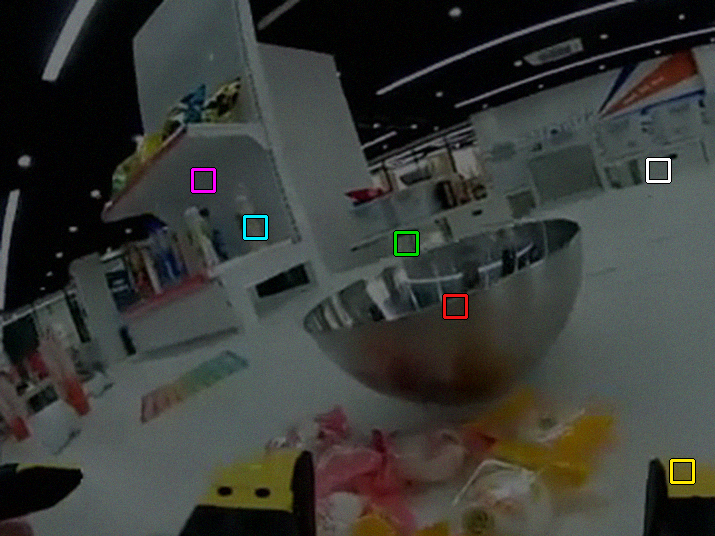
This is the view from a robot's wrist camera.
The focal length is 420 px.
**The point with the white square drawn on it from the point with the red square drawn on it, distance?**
225 cm.

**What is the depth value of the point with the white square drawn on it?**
174 cm.

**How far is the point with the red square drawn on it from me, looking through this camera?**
19 cm.

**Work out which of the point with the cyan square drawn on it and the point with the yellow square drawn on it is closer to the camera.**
The point with the yellow square drawn on it.

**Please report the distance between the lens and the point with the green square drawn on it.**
290 cm.

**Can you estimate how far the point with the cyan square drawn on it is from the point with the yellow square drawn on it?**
124 cm.

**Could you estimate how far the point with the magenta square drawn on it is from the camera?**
131 cm.

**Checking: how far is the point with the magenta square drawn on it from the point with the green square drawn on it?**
182 cm.

